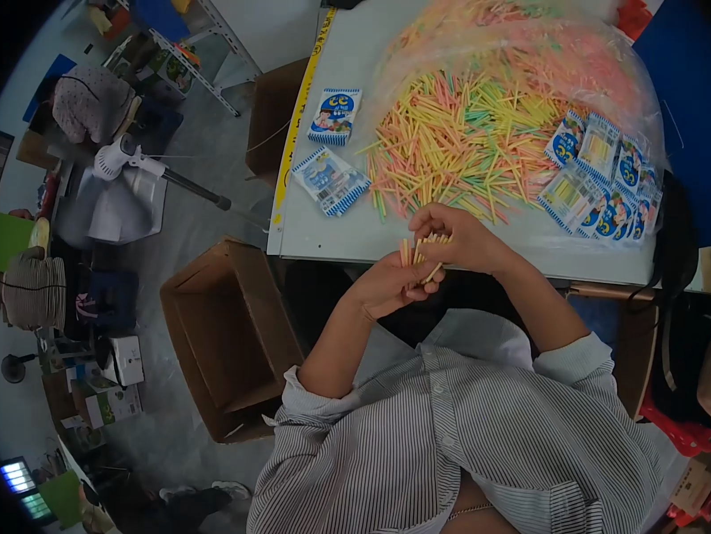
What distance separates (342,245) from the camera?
1.299 ft

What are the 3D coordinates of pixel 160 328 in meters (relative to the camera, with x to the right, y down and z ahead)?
(-1.127, 0.332, 1.243)

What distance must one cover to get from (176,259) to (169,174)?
0.92m

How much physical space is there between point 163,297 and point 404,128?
2.551 feet

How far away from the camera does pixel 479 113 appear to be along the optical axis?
1.151ft

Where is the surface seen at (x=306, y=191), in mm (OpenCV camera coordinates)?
(-77, -117, 408)

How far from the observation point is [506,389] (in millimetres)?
250

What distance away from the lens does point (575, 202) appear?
1.025 feet

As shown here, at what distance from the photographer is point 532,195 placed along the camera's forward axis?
1.131ft

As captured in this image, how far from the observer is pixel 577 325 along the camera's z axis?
0.24 meters

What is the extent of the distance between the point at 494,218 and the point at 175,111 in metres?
1.97

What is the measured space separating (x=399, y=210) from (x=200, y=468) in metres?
1.83

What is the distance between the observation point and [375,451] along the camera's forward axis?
22.7 centimetres

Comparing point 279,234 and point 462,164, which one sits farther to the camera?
point 279,234

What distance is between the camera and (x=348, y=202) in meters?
0.39

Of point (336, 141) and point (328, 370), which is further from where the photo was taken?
point (336, 141)

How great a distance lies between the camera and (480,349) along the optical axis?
1.418ft

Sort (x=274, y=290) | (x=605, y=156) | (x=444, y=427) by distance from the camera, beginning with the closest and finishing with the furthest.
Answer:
(x=444, y=427)
(x=605, y=156)
(x=274, y=290)

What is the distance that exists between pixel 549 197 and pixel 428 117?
0.738 ft

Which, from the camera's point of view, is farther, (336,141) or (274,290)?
(274,290)

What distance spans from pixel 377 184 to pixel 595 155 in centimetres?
36.7

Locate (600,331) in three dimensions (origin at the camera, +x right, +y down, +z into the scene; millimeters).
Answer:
(668, 170, 504)

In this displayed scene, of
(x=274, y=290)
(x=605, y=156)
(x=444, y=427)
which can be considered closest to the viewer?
(x=444, y=427)
